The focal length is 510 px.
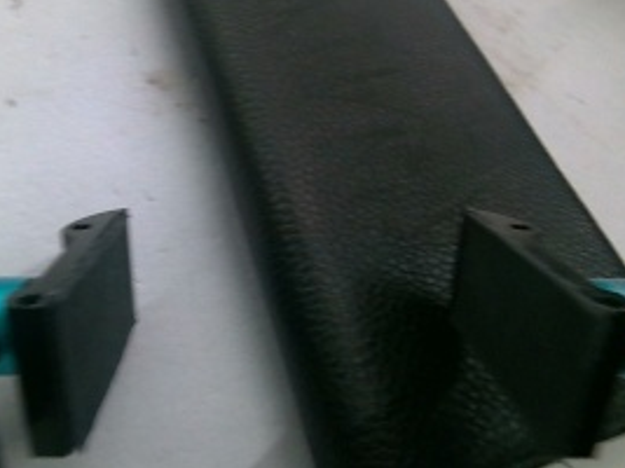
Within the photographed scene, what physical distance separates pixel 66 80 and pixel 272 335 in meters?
0.085

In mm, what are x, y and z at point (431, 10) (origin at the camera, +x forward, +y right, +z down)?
(174, 39, -74)

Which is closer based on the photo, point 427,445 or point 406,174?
point 427,445

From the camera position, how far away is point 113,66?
0.440ft

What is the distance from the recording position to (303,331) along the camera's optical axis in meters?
0.103

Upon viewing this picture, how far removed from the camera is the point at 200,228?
11.8 centimetres

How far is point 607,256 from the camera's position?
12.4cm

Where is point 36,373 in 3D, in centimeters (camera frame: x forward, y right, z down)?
(6.0, -3.5, 1.8)

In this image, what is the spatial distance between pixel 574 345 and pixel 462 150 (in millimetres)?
70

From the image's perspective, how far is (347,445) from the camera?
0.093 meters

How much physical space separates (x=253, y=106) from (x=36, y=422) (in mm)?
87

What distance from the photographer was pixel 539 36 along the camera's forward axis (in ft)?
0.762

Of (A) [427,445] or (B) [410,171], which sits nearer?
(A) [427,445]

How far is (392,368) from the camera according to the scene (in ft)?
0.292

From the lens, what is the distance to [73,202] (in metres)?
0.109

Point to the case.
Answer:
[373,193]

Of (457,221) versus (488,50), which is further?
(488,50)

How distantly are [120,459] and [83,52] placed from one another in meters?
0.105
